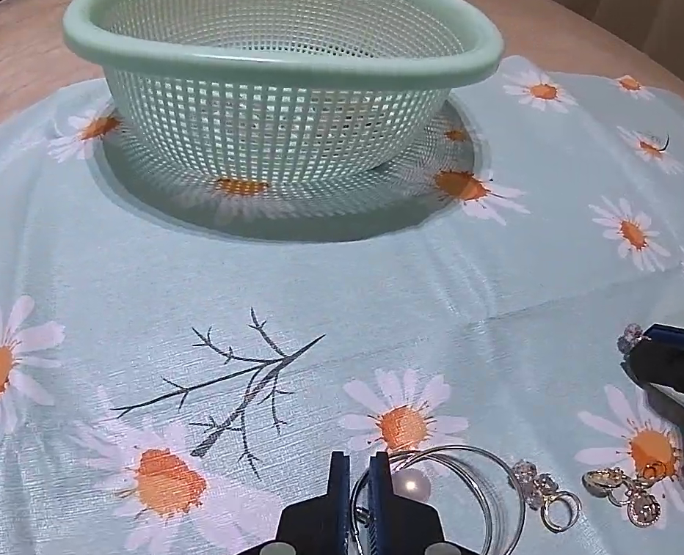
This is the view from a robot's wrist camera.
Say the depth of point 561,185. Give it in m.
0.231 metres

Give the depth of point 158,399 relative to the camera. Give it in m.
0.128 metres

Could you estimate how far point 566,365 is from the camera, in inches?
6.1 inches

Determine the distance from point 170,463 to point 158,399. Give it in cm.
2.1 centimetres

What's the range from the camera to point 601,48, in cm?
50.5 centimetres

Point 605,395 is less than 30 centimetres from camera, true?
yes

